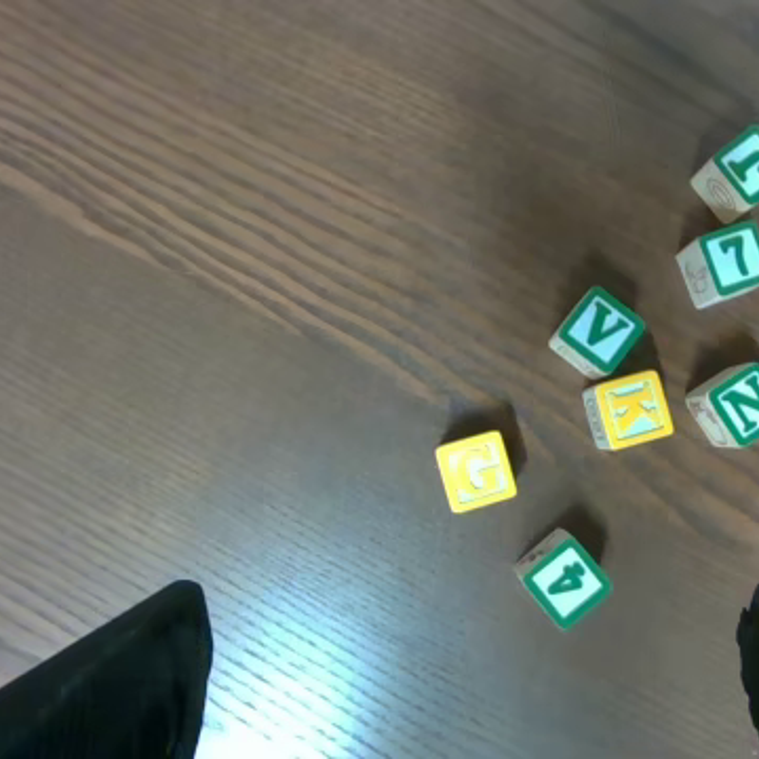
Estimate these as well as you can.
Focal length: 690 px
To measure how far the small green-lettered wooden cube at (561, 576) is from the gripper, holding the tape's zero end at the gripper, which way would the tape run as seen from the camera, right or left?
Answer:
right
If you covered the left half of this photo with your hand, would most of the small green-lettered wooden cube at (561, 576) still be visible?
Answer:
yes
